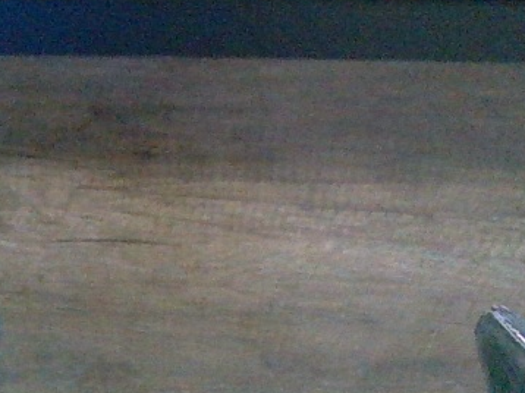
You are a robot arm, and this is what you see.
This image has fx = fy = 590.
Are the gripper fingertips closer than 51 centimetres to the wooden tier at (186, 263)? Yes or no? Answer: Yes.
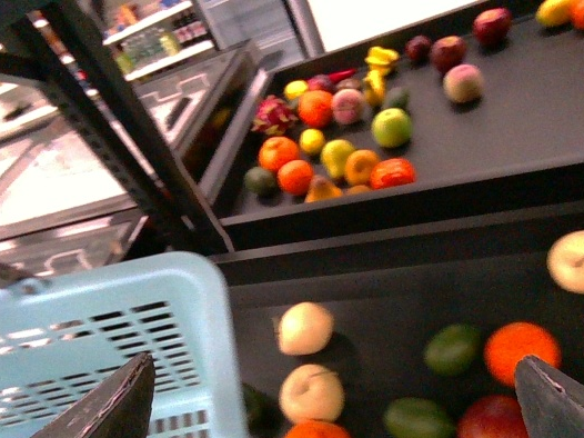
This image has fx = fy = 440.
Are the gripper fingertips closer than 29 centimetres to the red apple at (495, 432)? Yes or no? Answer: No.
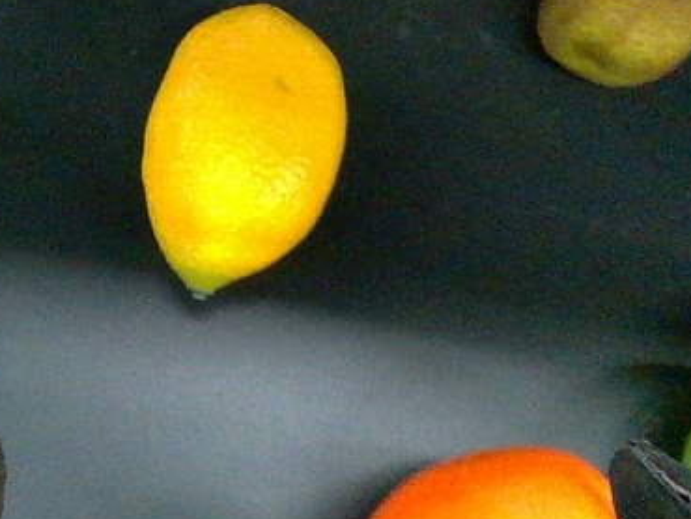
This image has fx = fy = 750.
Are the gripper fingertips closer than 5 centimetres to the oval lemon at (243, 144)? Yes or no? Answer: No.
